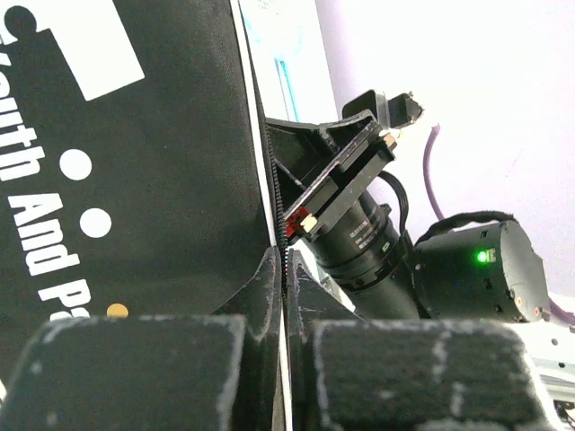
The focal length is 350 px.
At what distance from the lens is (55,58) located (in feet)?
0.508

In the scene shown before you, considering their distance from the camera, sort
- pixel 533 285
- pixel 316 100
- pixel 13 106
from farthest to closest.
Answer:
pixel 316 100, pixel 533 285, pixel 13 106

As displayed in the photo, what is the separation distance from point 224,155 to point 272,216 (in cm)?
3.8

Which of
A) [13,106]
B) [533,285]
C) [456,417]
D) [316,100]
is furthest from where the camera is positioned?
[316,100]

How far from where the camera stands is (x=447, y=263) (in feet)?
0.672

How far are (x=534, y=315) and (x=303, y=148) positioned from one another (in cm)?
16.1

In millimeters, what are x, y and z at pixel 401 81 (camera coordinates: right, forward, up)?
(221, 690, 265)

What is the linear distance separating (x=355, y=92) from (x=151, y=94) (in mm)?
647

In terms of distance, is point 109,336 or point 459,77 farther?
point 459,77

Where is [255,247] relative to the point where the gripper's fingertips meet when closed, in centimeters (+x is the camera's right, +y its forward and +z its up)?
(-1.4, 1.6, 0.3)

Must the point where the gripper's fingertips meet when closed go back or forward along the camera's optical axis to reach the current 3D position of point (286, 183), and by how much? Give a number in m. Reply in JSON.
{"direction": "forward", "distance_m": 0.050}

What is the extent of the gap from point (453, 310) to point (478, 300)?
0.068ft

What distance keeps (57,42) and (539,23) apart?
698 millimetres

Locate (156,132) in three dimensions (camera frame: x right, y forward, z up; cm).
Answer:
(-6.1, 16.2, 3.8)

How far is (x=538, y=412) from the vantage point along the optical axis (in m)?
0.030

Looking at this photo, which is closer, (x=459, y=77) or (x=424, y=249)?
(x=424, y=249)

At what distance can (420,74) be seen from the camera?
0.672 metres

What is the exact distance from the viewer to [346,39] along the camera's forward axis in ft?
2.378

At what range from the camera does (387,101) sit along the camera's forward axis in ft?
0.880

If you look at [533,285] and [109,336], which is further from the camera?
[533,285]

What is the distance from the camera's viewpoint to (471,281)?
19.4 centimetres

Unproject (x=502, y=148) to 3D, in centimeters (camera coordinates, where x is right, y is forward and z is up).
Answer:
(38.6, 62.9, 12.1)

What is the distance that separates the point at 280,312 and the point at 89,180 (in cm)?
12.6

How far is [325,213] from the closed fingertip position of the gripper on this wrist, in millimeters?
60

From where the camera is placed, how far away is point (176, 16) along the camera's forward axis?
0.153 metres

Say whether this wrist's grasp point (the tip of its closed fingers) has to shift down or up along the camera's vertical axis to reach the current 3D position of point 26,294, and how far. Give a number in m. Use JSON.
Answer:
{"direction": "down", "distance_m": 0.021}

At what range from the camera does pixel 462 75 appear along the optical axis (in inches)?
25.10
